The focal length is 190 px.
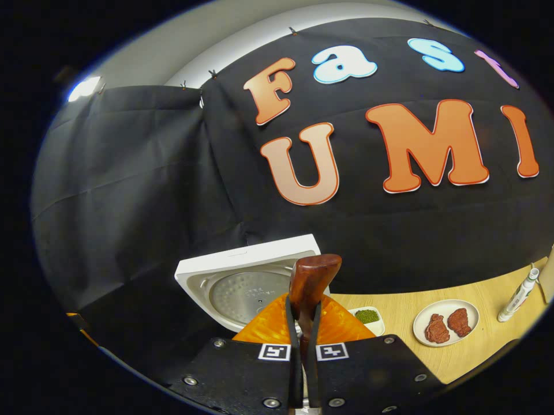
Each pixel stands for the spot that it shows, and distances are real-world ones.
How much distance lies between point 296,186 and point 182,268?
0.55 m

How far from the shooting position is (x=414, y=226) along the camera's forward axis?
480mm

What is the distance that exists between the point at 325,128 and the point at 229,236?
0.67 m

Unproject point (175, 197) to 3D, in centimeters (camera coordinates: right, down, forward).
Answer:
(-42.8, -4.6, 69.5)

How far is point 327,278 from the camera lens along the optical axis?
106mm

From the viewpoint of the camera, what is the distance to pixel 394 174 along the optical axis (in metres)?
0.48

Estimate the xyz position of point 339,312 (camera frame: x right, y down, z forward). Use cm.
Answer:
(3.8, 7.7, 9.7)

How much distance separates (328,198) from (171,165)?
0.68 m

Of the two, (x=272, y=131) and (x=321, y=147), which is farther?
(x=272, y=131)

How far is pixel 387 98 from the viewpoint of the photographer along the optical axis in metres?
0.41

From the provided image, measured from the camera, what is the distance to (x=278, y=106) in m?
0.63

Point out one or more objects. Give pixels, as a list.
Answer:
- plate [446, 323]

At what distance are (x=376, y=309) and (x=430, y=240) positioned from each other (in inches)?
12.59

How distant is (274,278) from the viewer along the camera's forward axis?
246 millimetres

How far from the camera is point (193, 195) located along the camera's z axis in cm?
76.1

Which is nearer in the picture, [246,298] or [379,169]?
[246,298]

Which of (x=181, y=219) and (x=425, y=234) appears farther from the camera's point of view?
(x=181, y=219)

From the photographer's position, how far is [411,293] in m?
0.45
